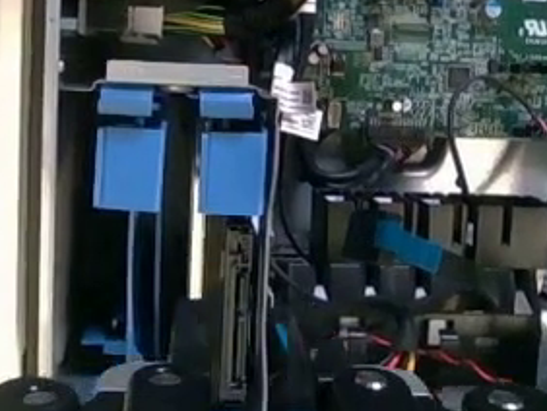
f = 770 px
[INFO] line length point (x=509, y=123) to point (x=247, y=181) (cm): 20.3
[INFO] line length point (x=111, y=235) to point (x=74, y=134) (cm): 5.2
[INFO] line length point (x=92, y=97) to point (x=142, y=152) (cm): 2.4
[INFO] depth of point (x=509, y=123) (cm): 39.9
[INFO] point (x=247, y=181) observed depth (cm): 24.6
